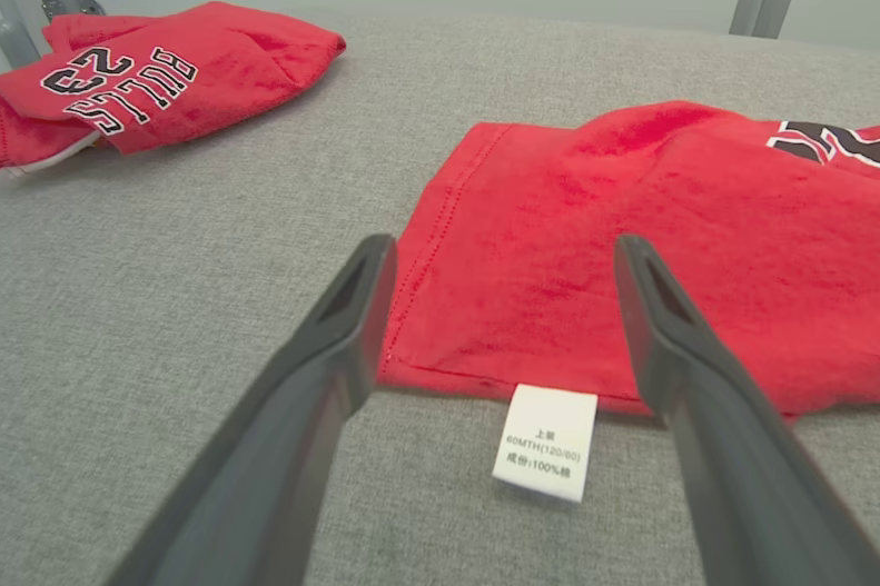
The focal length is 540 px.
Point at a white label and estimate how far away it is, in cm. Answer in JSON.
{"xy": [545, 442], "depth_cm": 16.0}
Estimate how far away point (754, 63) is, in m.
0.370
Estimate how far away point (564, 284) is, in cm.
18.9
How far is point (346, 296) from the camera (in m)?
0.089
